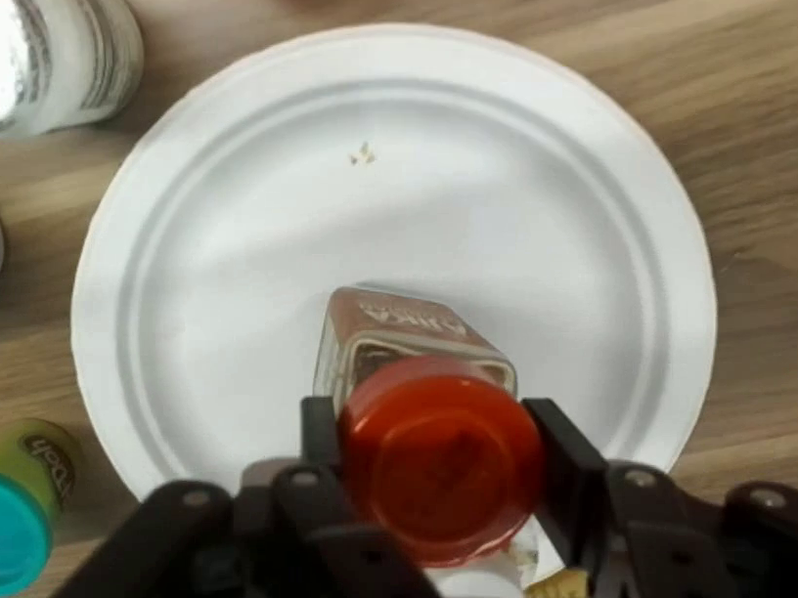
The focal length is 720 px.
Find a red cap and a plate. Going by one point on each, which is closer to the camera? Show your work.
Red cap: at (437, 431), depth ≈ 14.6 cm
Plate: at (398, 157), depth ≈ 24.1 cm
Compare the depths: 14.6 < 24.1
Closer to the camera: red cap
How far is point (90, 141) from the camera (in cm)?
24.9
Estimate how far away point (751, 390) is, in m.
0.26
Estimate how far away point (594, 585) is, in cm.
12.6
